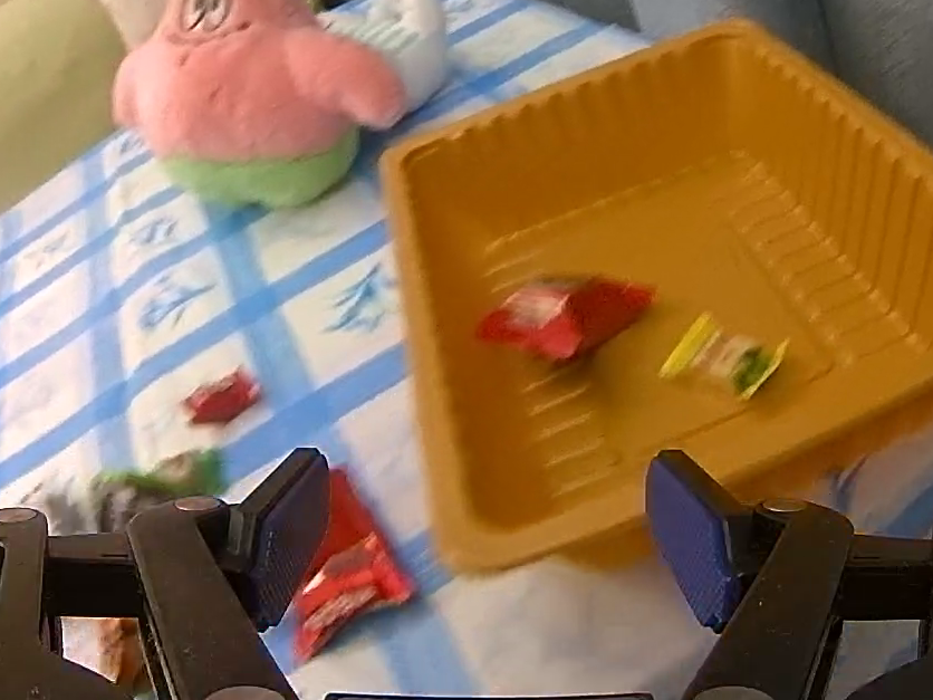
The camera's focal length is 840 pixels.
Q1. Scanning the photo from the right edge inward, does the small red candy at pixel 225,399 show up later than the small red packet at pixel 560,318?
Options: yes | no
A1. yes

Q2. As the camera sees it, on which side, right or left, is the small red candy at pixel 225,399 free to be touched without a sideways swipe also catching the small red packet at pixel 560,318?
Options: left | right
A2. left

Q3. With 12 o'clock as straight ahead, which is closer to the direction of the orange tray at pixel 703,166 for a viewer at the camera looking where it looks: 9 o'clock or 3 o'clock?
Options: 9 o'clock | 3 o'clock
A3. 3 o'clock

